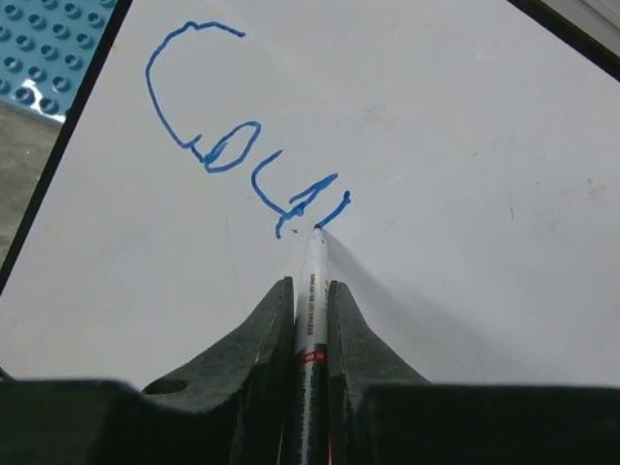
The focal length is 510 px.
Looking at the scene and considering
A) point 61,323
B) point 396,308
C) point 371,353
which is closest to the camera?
point 371,353

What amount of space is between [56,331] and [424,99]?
0.688ft

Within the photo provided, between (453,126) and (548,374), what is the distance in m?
0.099

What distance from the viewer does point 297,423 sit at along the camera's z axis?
9.8 centimetres

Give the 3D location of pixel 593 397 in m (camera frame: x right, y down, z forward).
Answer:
(0.020, 0.011, 0.034)

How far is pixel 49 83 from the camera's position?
321mm

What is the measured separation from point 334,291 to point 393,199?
0.067 metres

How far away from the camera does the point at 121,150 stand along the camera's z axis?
217 mm

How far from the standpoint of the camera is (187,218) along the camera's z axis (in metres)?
0.217

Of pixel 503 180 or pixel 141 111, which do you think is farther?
pixel 141 111

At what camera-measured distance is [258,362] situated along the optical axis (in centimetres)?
8.8

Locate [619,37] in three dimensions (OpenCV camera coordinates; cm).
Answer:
(25.1, -15.8, 39.8)

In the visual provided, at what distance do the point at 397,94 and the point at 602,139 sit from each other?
0.069 meters

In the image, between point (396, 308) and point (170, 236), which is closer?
point (396, 308)

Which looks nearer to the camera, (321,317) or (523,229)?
(321,317)

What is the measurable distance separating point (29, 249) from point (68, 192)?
0.041 metres

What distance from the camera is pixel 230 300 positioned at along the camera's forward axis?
0.222 m

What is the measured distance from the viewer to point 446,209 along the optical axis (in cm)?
18.2

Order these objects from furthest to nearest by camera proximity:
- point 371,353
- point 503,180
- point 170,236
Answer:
point 170,236, point 503,180, point 371,353

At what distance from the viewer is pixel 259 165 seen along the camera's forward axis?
200 mm

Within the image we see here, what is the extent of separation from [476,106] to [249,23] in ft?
0.285

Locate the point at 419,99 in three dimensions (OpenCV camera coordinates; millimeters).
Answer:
(38, -46, 175)

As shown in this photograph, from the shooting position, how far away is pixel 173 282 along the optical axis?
22.8 cm
